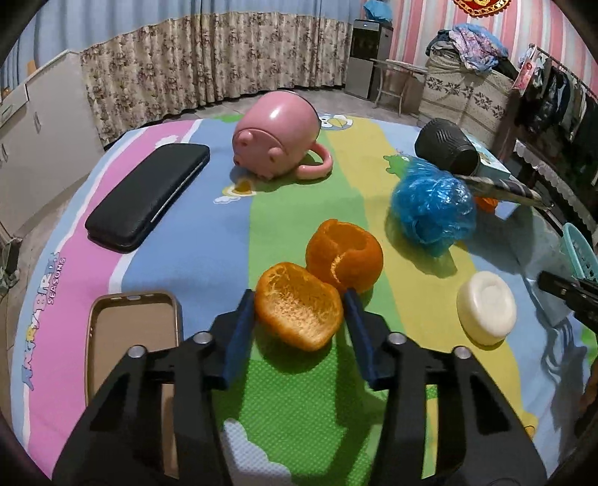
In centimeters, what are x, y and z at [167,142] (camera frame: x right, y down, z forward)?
(-18.6, -13.5, 26.8)

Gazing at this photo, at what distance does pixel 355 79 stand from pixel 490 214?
2740 mm

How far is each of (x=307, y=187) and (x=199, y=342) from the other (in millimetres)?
168

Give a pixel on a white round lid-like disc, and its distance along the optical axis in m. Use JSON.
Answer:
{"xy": [486, 309], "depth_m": 0.116}

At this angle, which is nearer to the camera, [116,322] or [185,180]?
[116,322]

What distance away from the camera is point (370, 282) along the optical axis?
0.401ft

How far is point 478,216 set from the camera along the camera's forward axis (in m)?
0.208

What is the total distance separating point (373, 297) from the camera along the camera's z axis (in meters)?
0.141

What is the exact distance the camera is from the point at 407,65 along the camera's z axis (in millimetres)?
1601

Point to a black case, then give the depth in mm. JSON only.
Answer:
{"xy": [150, 195], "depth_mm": 176}

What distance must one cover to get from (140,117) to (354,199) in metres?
2.113

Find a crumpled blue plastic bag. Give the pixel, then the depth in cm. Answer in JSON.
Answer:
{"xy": [434, 209], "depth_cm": 13.9}

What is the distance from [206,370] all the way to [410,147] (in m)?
0.353

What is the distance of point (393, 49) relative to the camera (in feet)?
6.025

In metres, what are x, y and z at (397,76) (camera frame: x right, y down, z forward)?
(1.075, -1.770, 1.902)

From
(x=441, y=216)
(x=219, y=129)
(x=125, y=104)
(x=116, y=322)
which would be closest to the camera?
(x=116, y=322)

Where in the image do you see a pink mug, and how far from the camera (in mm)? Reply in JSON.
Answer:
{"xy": [274, 140], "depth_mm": 181}

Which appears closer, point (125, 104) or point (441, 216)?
point (441, 216)

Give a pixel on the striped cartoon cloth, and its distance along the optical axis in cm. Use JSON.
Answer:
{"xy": [209, 239], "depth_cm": 16.2}

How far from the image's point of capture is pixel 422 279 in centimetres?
15.1

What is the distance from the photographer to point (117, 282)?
0.126m

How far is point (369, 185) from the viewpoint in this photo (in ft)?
0.723
